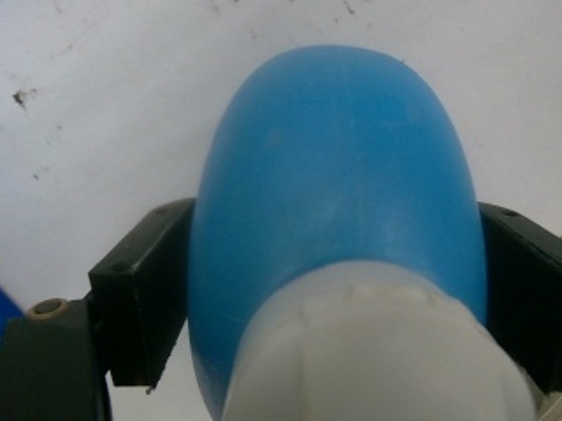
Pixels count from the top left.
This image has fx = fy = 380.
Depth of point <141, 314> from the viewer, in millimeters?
70

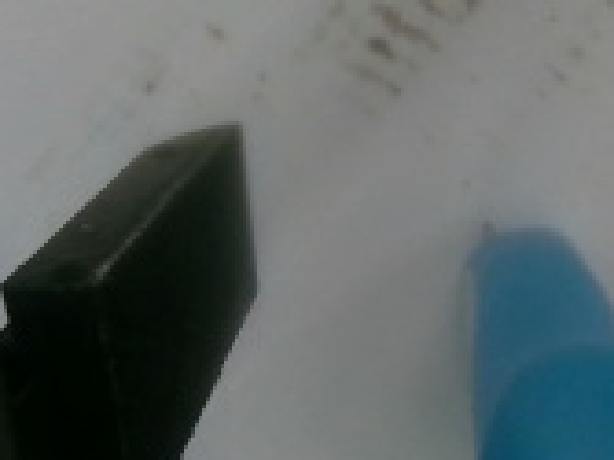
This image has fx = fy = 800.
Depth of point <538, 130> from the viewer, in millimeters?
285

